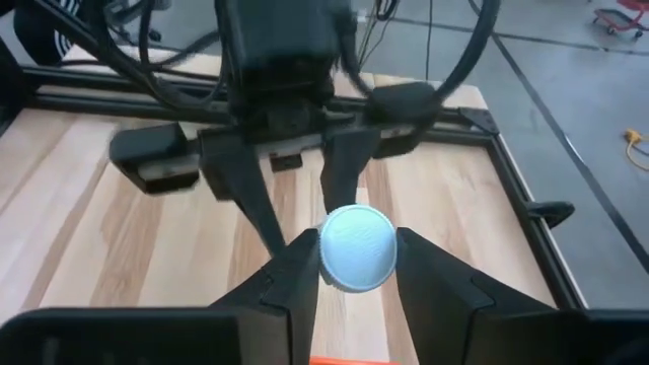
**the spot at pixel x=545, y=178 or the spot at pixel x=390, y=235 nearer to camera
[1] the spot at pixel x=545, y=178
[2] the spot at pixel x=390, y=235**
2

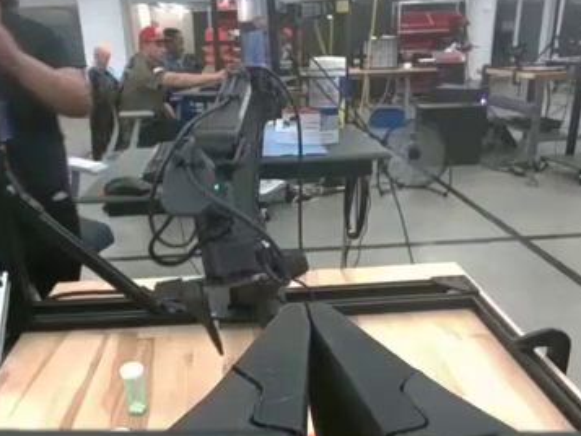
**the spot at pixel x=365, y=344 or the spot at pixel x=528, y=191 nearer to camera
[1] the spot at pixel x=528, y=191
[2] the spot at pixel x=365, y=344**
2

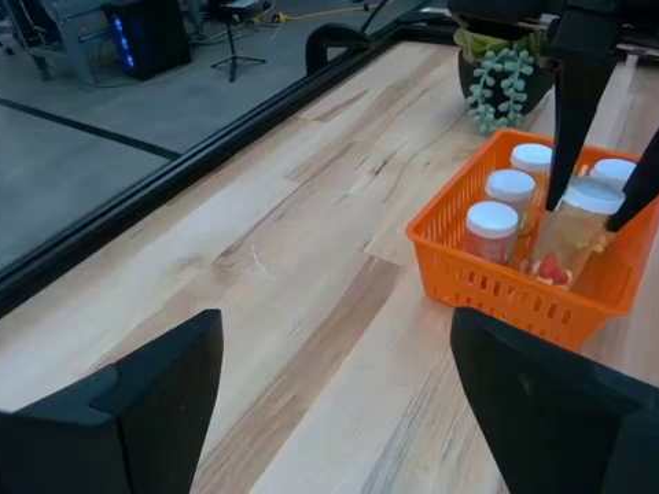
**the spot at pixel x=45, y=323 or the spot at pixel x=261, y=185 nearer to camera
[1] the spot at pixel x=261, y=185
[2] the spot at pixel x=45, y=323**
2

